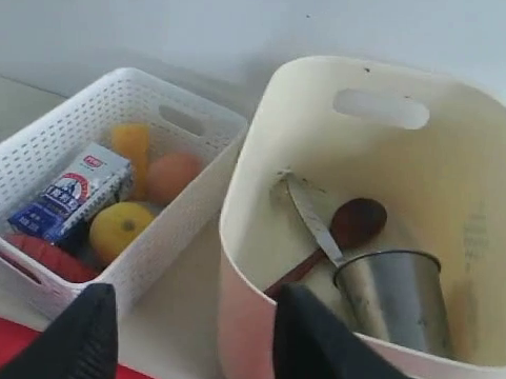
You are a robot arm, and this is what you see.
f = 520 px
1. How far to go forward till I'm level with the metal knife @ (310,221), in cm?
32.5
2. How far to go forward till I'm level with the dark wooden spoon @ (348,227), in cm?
30.5
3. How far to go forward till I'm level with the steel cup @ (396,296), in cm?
19.7
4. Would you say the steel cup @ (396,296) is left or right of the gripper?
right
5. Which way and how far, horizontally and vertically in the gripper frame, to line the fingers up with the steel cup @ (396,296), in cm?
right 13.7 / down 12.4
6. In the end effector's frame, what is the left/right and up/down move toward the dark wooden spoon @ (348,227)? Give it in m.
right 0.137 / down 0.126
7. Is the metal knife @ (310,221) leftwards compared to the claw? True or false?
false
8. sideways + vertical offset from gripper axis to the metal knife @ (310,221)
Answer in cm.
right 10.9 / down 12.9
